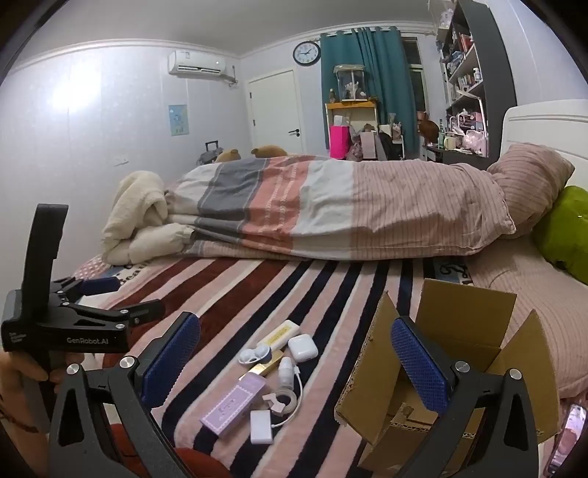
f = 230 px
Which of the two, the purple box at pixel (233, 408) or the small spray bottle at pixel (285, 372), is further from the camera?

small spray bottle

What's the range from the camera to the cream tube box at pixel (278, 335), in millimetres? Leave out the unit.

382

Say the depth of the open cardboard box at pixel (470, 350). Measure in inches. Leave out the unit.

7.6

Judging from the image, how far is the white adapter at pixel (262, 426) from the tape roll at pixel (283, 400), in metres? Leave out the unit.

0.056

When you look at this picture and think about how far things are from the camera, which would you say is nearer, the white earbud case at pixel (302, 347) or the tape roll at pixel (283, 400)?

tape roll

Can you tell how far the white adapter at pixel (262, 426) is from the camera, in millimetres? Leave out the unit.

229

